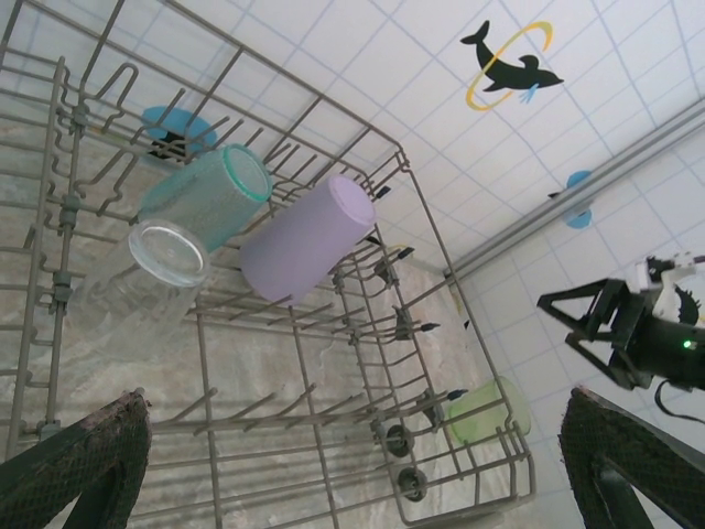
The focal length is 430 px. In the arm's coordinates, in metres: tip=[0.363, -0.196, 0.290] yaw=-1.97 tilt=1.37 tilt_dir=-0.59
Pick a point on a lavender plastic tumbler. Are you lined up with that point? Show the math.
Lavender plastic tumbler: pixel (288, 258)
Spot straight below the gripper: below the image
Gap right in the image ≈ 0.079 m
Gap up in the image ≈ 0.255 m
Image right, in the arm's axes = (cos(yaw), sin(yaw)) = (cos(-1.97), sin(-1.97)) = (-0.389, -0.921)
Image up, in the arm's axes = (-sin(yaw), cos(yaw)) = (0.921, -0.389)
Move = gap right × image right + gap up × image up = 0.079 × (-0.389, -0.921) + 0.255 × (0.921, -0.389) = (0.204, -0.172) m
New position = tip + move = (0.363, -0.196) + (0.204, -0.172) = (0.567, -0.368) m
Length of the move = √(0.204² + (-0.172)²) = 0.267 m
Lined up (within 0.02 m)? 0.267 ≥ 0.02, so no
